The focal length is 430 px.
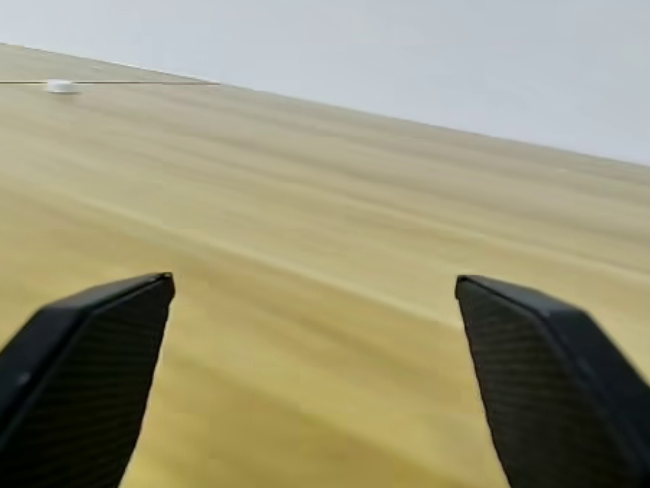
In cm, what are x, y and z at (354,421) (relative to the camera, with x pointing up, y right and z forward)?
(-5.4, 0.9, 13.5)

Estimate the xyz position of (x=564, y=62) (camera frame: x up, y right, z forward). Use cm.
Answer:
(20.2, 26.6, 49.0)

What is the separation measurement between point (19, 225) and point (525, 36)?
520mm

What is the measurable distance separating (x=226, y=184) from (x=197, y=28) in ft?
1.47

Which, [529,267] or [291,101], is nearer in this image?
[529,267]

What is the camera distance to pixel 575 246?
285 millimetres

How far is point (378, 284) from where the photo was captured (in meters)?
0.21

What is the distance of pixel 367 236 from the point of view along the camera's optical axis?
25.7cm

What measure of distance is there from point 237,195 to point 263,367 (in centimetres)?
15.9

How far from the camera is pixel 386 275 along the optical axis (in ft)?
0.72

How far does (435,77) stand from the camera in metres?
0.55

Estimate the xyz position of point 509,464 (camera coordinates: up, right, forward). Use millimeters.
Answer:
(-40, 33, 81)

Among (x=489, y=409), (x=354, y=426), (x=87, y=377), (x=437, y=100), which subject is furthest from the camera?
(x=437, y=100)

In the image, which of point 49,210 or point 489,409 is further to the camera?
point 49,210

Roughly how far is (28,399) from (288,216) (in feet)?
0.72

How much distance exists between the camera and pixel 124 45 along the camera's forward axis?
675mm

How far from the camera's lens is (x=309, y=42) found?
588mm

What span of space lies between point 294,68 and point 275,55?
0.03m

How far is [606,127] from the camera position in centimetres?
50.3

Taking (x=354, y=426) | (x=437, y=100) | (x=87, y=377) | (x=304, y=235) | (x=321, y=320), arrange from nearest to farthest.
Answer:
1. (x=87, y=377)
2. (x=354, y=426)
3. (x=321, y=320)
4. (x=304, y=235)
5. (x=437, y=100)

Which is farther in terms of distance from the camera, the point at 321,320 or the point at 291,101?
the point at 291,101

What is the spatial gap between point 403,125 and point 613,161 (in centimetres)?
23.9

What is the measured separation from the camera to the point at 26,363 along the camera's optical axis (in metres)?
0.06
